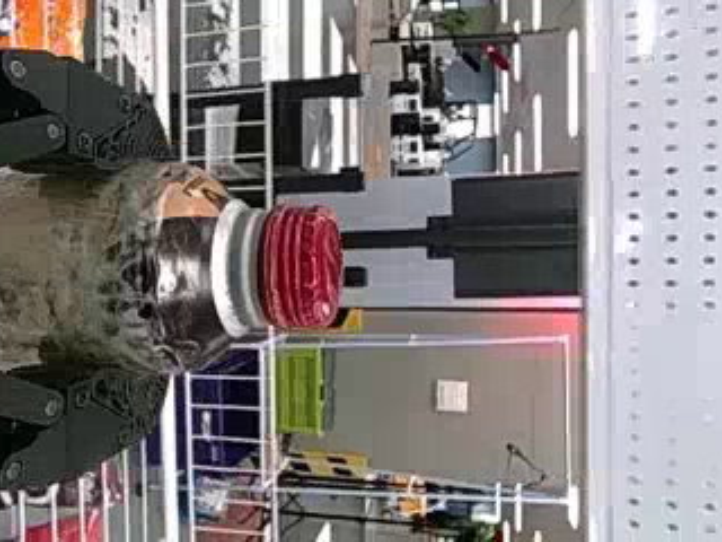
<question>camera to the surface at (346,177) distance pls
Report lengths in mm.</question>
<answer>About 1533 mm.</answer>
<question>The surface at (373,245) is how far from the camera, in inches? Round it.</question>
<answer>About 50 in.</answer>
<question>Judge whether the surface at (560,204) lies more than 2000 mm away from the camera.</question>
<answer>No.</answer>
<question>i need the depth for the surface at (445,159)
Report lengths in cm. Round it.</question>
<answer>About 802 cm.</answer>
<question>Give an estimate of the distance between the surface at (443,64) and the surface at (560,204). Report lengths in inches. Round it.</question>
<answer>About 297 in.</answer>
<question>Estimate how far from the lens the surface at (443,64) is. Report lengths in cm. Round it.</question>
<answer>About 806 cm.</answer>
